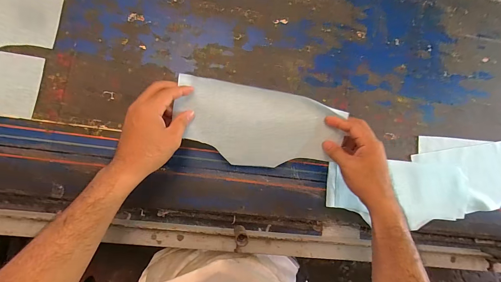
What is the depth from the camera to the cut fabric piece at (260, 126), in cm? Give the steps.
Opposite edges: (173, 110), (342, 142)
Physical size across the line of sight: about 28.8 cm
Size in the image = sqrt((342 - 173)^2 + (142 - 110)^2) = 172 px
Focal length: about 260 px
Distance = focal length * physical size / size in the image = 260 * 28.8 / 172 = 43.5 cm
